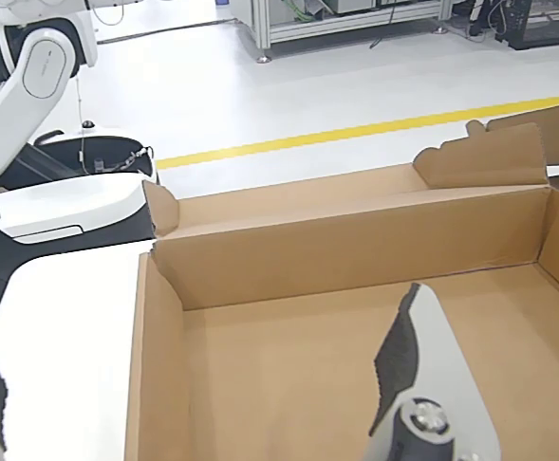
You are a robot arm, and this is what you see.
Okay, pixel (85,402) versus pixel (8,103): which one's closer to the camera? pixel (85,402)
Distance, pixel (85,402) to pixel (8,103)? 1.1 m
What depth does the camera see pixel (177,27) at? 3.6 m
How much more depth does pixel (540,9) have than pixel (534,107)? 0.6 m
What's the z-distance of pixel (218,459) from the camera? 0.3 m
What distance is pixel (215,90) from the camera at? 2.6 m
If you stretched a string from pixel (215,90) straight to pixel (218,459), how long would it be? 2.5 m
